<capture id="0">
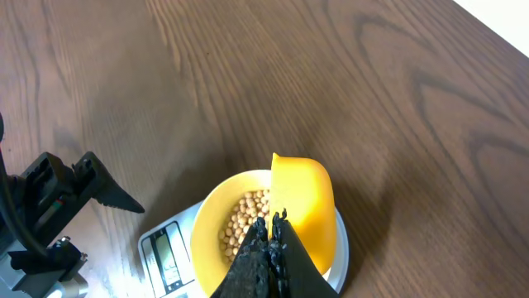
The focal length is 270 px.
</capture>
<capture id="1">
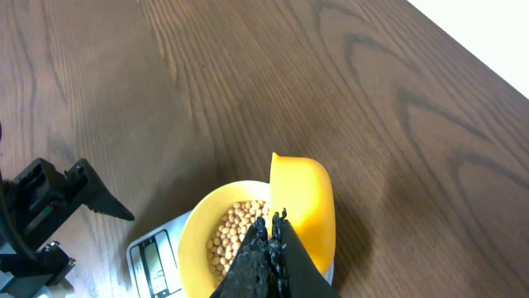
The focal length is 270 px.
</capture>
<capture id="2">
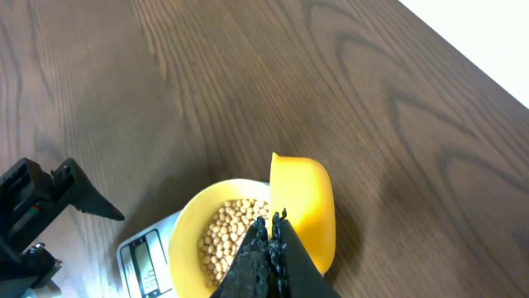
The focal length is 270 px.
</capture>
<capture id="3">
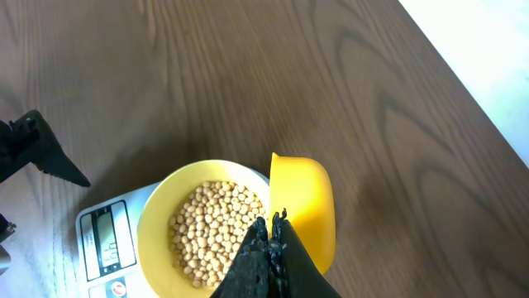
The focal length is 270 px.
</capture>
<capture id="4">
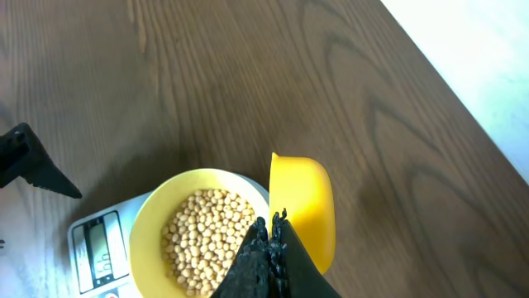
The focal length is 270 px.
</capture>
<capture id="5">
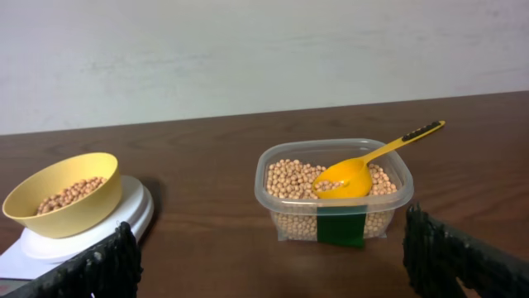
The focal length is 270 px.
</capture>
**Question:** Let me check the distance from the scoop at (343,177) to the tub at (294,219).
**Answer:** roughly 79 mm

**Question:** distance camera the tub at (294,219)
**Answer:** roughly 271 mm

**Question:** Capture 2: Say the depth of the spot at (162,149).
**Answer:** roughly 371 mm

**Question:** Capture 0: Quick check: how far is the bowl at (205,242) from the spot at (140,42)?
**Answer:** roughly 361 mm

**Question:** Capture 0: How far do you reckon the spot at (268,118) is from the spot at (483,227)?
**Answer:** roughly 249 mm

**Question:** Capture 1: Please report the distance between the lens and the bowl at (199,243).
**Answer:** roughly 258 mm

